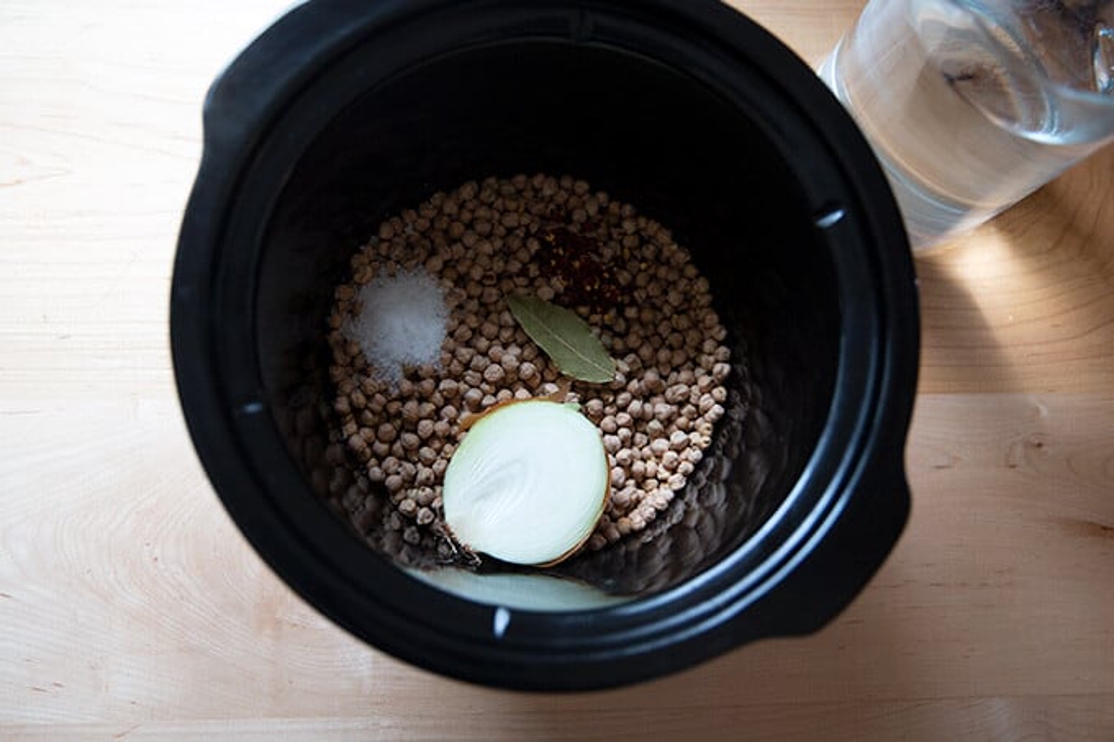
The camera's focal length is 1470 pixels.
1. Which one is closer up, the pile of salt or point [860, 389]? Use a full sentence.
Comparing how far the pile of salt and point [860, 389] are from the camera, the nearer is point [860, 389].
2. How far is the bay leaf at [564, 338] from where the picture was taken? Use a full sentence.
The camera's distance to the bay leaf at [564, 338] comes out to 27.8 inches.
3. If I'm looking through this camera, how far away is the halved onion? Use a full sentence.
The distance between the lens and the halved onion is 25.8 inches.
4. Quick one: depth of point [611, 159]? Tell me briefly.
From the lens, point [611, 159] is about 27.5 inches away.
5. Looking at this photo, is point [230, 444] farther from the camera than point [965, 17]? (yes/no)
No
6. Let me check the distance from the halved onion at [526, 482] to the bay leaf at [564, 338]. Use a full sentence.
The halved onion at [526, 482] and the bay leaf at [564, 338] are 3.3 inches apart.
